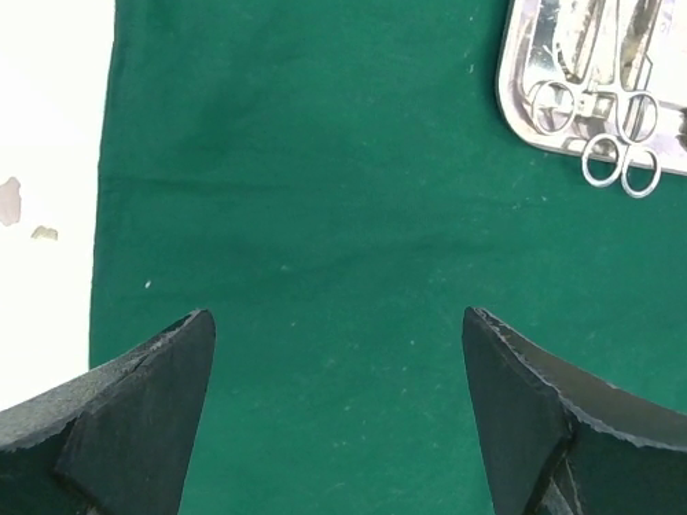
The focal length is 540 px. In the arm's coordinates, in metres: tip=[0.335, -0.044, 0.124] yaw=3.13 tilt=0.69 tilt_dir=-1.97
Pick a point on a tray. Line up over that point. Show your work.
Tray: at (514, 72)
Spot straight below the gripper: (278, 231)
Error right in the picture ≈ 0.120 m
Error up in the picture ≈ 0.075 m
Picture right, in the arm's axes = (cos(yaw), sin(yaw)) = (cos(3.13), sin(3.13)) = (-1.000, 0.012)
Picture up, in the arm's axes = (-sin(yaw), cos(yaw)) = (-0.012, -1.000)
Move = error right × picture right + error up × picture up = 0.120 × (-1.000, 0.012) + 0.075 × (-0.012, -1.000) = (-0.121, -0.074) m
New position = tip + move = (0.335, -0.044) + (-0.121, -0.074) = (0.214, -0.118) m
Distance to move = √((-0.121)² + (-0.074)²) = 0.142 m
Already lined up (within 0.02 m)? 0.142 ≥ 0.02, so no
